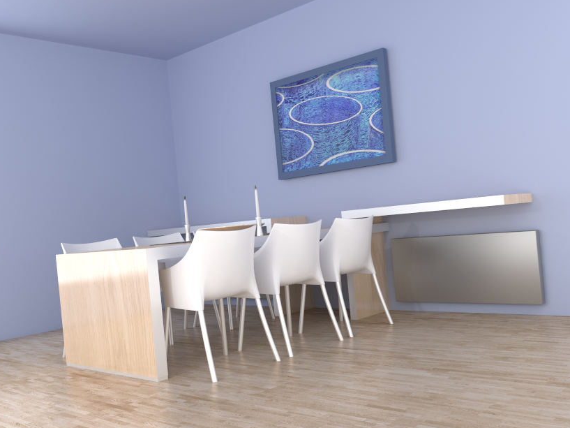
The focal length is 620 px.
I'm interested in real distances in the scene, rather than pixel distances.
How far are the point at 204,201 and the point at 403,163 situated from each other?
2.48 metres

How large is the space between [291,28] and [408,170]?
1790 millimetres

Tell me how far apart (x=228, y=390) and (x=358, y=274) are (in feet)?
6.62

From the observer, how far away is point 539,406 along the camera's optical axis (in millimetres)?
2327

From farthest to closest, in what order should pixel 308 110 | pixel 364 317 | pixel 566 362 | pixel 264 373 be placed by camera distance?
pixel 308 110, pixel 364 317, pixel 264 373, pixel 566 362

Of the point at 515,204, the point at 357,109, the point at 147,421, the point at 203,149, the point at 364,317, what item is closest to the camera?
the point at 147,421

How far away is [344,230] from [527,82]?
160 cm

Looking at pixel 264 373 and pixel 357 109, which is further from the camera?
pixel 357 109

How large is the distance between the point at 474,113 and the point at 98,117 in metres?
3.68

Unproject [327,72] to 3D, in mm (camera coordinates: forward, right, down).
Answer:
(5292, 363, -1197)

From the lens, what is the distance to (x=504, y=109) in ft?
14.2

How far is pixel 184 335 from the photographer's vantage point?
4.74 meters

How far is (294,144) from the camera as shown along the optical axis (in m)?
5.59

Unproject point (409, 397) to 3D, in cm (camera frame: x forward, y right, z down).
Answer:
(260, 53, 78)

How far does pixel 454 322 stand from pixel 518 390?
1.70 m

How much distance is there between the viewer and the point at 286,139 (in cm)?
565

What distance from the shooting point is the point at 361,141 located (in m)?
5.09

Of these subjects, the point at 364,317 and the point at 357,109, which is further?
the point at 357,109

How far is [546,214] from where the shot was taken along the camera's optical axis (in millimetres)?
4159

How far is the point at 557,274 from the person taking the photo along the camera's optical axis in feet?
13.5

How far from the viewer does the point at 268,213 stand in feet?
19.5

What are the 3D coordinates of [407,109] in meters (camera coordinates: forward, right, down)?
(4.86, 0.96, -0.81)
